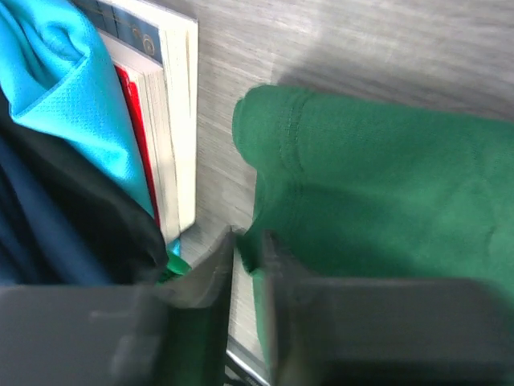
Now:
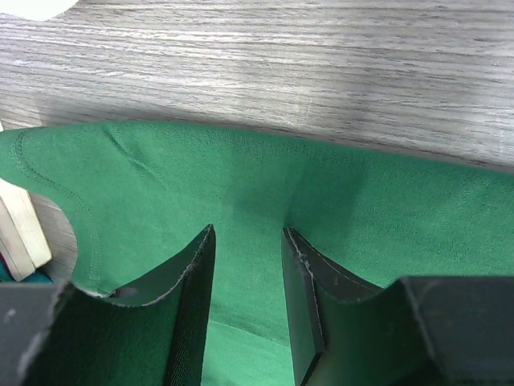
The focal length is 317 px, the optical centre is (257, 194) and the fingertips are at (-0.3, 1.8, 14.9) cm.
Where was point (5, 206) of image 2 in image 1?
[175, 155]
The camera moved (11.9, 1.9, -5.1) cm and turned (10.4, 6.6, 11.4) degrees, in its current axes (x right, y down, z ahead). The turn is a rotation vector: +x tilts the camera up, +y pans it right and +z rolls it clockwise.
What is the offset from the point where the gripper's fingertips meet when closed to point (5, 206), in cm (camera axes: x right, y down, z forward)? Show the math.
Same point in image 1: (175, 155)
Lens distortion: small
With the camera's turn undone = (175, 155) rotated by (-10.4, -6.6, -11.4) degrees = (134, 233)
Parallax in x = 134 - 5 = 129 px
Pixels from centre = 134 - 257 = -123 px
Depth = (focal length * move right - pixels from centre * move ahead) / parallax = (317 * 11.9 - (-123) * (-5.1)) / 129 = (3772.3 - 627.3) / 129 = 3145 / 129 = 24.4 cm
Right of the camera ≈ -19.8 cm
Down from the camera ≈ 0.9 cm
Offset = (right, down, depth) - fingertips = (-19.8, 0.9, 24.4) - (-0.3, 1.8, 14.9) = (-19.5, -0.9, 9.5) cm
If I closed now, would that point be between the fingertips? no
